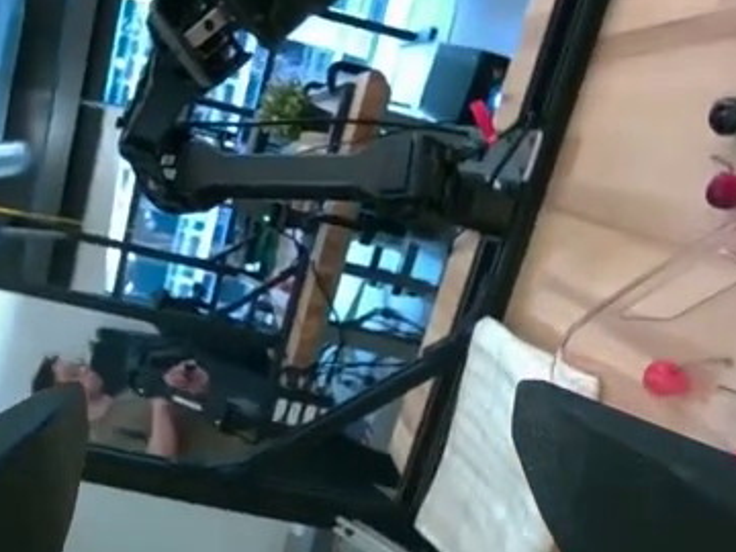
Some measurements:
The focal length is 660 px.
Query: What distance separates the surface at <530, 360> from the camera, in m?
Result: 0.591 meters
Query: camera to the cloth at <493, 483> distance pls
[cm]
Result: 60.9 centimeters
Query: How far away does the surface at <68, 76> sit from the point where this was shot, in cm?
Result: 390.3 centimeters
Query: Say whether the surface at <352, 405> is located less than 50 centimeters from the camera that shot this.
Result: no
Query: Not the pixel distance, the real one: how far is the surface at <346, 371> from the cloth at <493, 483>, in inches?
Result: 53.4 inches
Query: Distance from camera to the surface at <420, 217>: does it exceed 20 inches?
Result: yes
